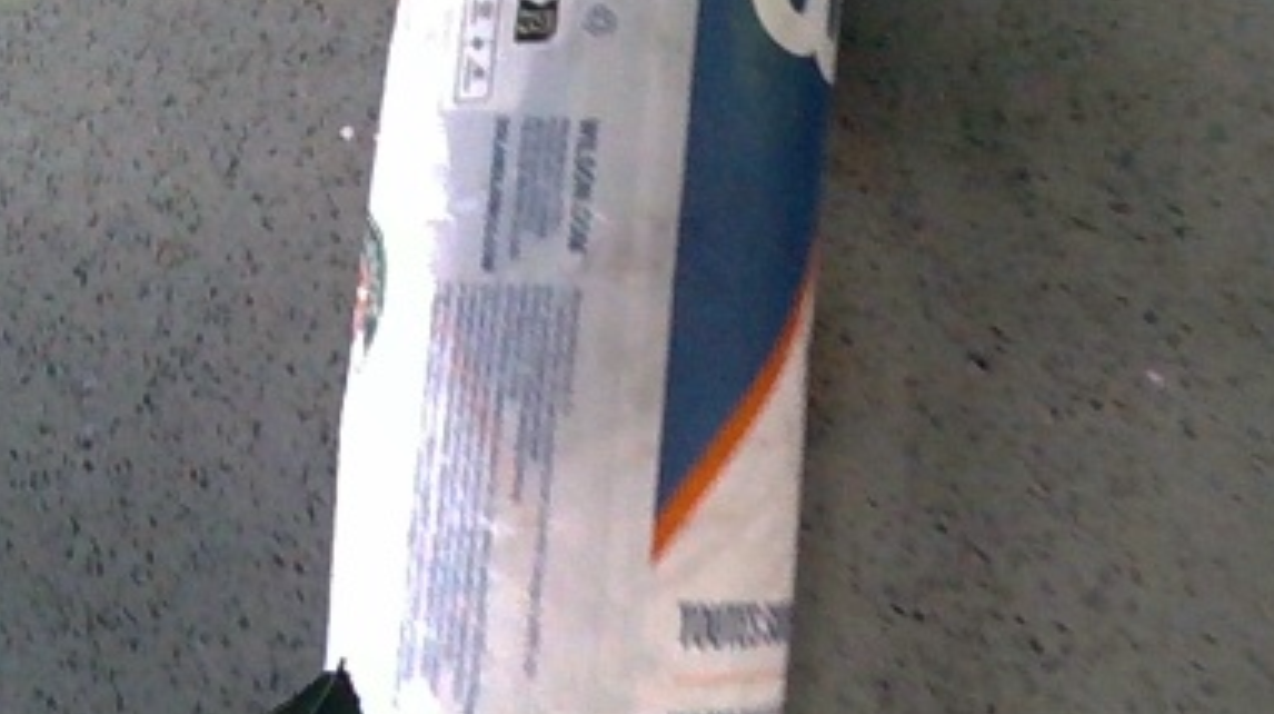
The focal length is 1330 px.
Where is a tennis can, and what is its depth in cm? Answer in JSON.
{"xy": [591, 438], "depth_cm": 18.8}
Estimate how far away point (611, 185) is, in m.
0.190
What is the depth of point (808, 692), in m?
0.243
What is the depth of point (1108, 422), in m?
0.233
